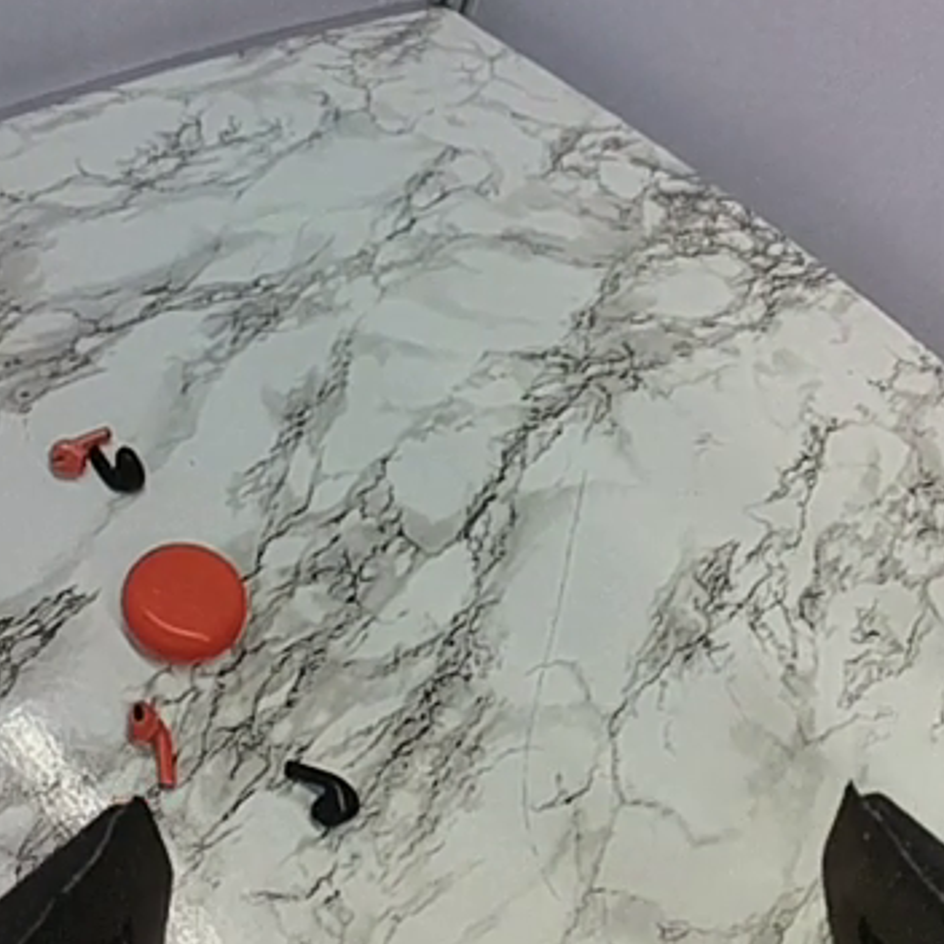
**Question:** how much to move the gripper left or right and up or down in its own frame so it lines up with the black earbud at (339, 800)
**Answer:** Left: 2.2 inches; down: 6.7 inches.

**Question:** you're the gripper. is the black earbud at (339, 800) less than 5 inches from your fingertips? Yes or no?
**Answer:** No.

